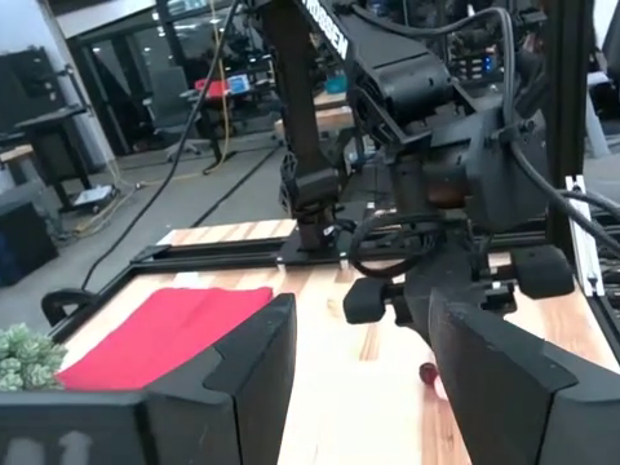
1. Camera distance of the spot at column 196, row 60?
196.0 inches
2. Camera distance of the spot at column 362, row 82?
12.8 inches
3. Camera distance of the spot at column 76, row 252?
136.4 inches
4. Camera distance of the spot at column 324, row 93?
91.6 inches
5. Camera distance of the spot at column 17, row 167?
141.3 inches
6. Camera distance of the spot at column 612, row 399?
1.8 inches
